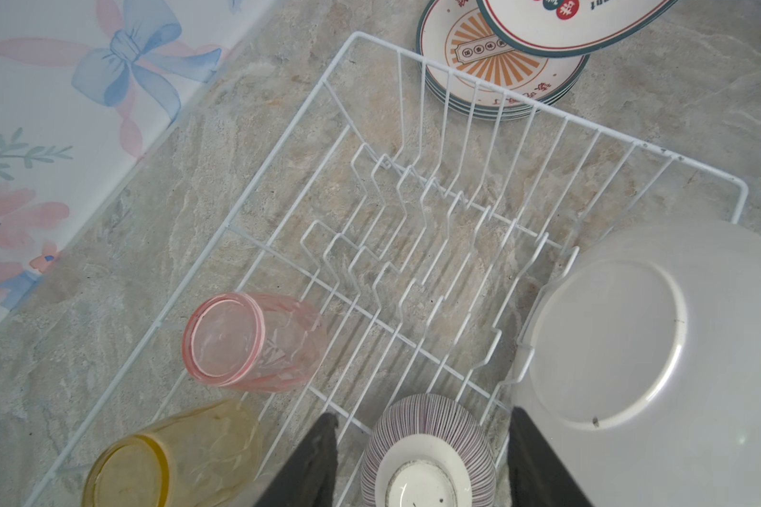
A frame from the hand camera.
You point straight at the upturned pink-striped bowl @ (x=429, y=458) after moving one centimetre right and fourteen centimetres down.
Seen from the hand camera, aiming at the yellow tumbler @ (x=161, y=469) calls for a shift down.
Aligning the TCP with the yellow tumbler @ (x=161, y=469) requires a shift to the left.
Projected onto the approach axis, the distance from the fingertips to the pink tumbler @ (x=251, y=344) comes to twelve centimetres.
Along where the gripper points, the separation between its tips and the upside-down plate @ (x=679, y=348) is six centimetres.
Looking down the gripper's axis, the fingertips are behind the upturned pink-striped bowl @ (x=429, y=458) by eight centimetres.
